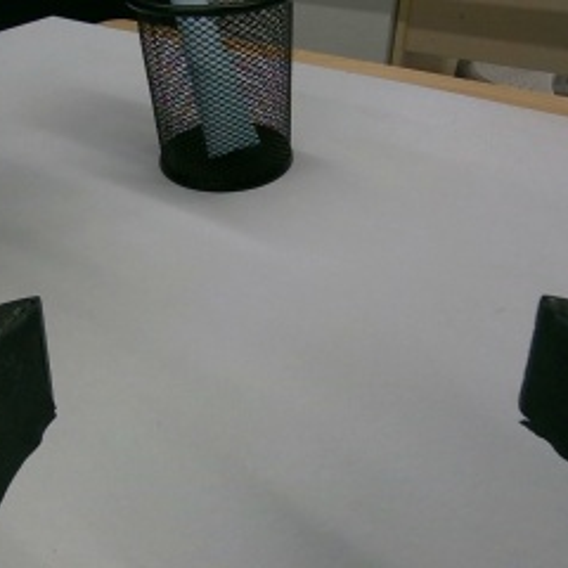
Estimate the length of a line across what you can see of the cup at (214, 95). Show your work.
True size ≈ 7.5 cm
Edges: (152, 95), (289, 95)
Size in pixels = 289 − 152 = 137 px
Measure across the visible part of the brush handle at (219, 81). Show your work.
True size ≈ 2.3 cm
Edges: (194, 89), (238, 77)
Size in pixels = √((238 − 194)² + (89 − 77)²) = 46 px
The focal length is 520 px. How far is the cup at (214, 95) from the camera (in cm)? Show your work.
Distance = focal length × true size / size in pixels = 520 × 7.5 / 137 = 28.5 cm
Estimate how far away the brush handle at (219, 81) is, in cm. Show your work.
Distance = focal length × true size / size in pixels = 520 × 2.3 / 46 = 26.0 cm
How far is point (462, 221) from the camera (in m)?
0.264
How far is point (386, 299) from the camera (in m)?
0.222
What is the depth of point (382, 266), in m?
0.240
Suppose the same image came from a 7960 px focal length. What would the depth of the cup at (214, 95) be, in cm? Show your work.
Distance = focal length × true size / size in pixels = 7960 × 7.5 / 137 = 435.8 cm
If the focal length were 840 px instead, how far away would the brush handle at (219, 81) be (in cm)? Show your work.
Distance = focal length × true size / size in pixels = 840 × 2.3 / 46 = 42.0 cm
